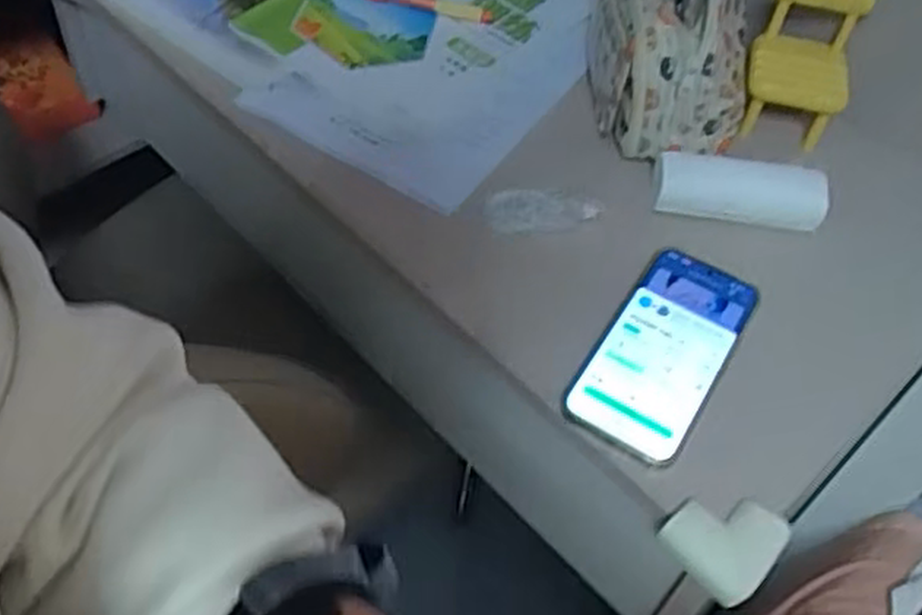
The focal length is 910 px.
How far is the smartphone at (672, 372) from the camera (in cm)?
59.0
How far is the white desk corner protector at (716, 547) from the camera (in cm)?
52.7
